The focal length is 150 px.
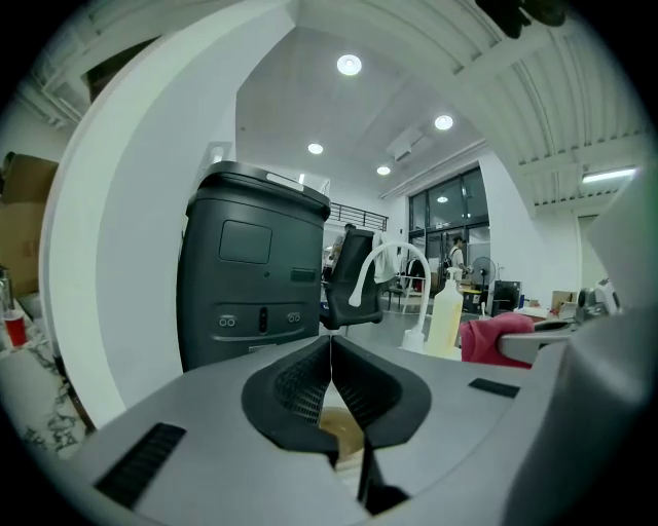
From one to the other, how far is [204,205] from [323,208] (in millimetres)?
437

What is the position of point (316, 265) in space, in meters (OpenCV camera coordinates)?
(-0.052, 0.012, 0.645)

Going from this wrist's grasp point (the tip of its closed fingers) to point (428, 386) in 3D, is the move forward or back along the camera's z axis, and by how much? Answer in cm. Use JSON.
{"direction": "back", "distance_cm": 6.7}

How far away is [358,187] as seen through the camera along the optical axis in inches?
259.01

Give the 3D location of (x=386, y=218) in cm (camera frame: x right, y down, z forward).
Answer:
(275.6, -213.8, 706.0)

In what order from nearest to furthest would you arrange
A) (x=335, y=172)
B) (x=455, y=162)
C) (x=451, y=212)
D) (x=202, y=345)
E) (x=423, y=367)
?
(x=423, y=367) → (x=202, y=345) → (x=455, y=162) → (x=451, y=212) → (x=335, y=172)

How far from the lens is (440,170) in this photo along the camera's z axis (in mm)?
4470

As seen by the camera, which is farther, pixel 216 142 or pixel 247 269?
pixel 216 142

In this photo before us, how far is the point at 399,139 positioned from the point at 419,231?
3753 mm

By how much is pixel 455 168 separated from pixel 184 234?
22.101 ft

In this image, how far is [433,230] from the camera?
218.64 inches

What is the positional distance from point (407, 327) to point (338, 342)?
3249 millimetres

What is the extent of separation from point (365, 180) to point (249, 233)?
24.070ft

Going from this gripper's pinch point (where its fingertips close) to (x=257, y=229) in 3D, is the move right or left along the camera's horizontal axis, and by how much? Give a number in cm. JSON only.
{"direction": "left", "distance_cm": 23.9}

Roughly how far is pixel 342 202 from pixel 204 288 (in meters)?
6.65

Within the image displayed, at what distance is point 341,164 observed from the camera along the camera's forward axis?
19.161ft

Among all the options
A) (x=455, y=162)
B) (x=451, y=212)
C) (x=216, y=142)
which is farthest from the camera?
(x=451, y=212)

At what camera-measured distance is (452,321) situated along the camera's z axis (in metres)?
0.41

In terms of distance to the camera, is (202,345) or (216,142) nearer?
(202,345)

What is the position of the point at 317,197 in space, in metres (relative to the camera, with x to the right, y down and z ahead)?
(-0.043, -0.246, 0.561)

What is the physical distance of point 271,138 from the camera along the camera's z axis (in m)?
4.44

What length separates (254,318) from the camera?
47.6 centimetres

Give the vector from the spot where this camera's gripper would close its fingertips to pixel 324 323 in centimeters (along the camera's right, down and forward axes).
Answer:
(-3.5, 34.0, 86.4)

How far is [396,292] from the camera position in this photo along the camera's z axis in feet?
12.14

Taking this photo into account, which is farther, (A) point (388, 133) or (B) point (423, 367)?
(A) point (388, 133)

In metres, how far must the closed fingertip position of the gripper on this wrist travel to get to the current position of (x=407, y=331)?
0.40

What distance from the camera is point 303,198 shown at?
0.54 metres
